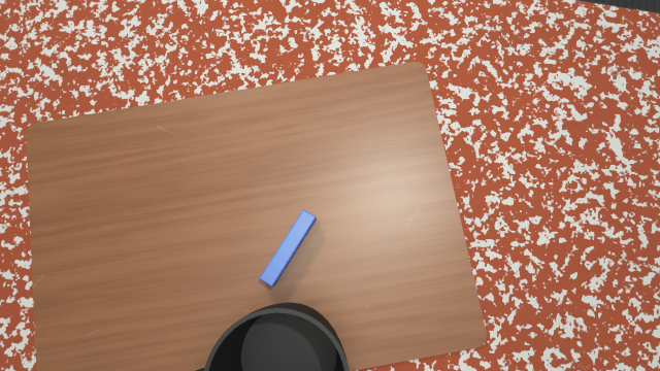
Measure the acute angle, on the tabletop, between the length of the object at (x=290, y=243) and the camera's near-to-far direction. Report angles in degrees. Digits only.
32
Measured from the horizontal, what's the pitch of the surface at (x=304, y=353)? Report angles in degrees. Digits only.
0
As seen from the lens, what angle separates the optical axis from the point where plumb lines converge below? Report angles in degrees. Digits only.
10
